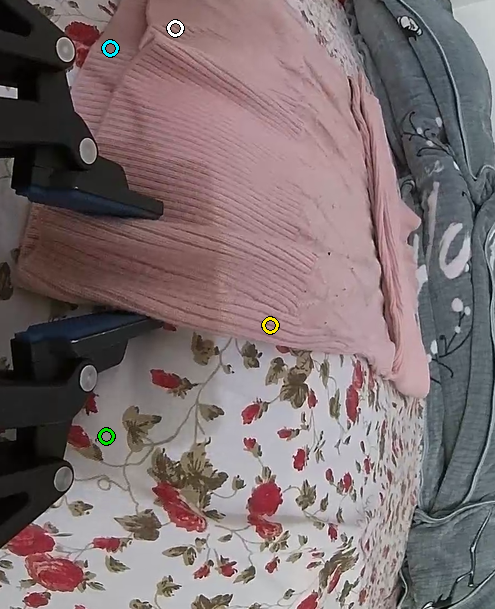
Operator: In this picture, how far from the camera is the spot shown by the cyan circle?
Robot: Relative to the camera, the spot shown by the cyan circle sits at a depth of 4.7 inches.
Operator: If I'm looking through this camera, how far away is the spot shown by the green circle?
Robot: The camera is separated from the spot shown by the green circle by 4.0 inches.
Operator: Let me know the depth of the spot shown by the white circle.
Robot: The spot shown by the white circle is at a depth of 5.0 inches.
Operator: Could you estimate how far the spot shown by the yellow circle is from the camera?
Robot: The range from the camera to the spot shown by the yellow circle is 5.2 inches.
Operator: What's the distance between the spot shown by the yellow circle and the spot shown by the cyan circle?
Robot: The vector from the spot shown by the yellow circle to the spot shown by the cyan circle has a length of 6.0 inches.
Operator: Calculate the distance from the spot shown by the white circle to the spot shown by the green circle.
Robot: Taking depth into account, the spot shown by the white circle and the spot shown by the green circle are 7.3 inches apart.
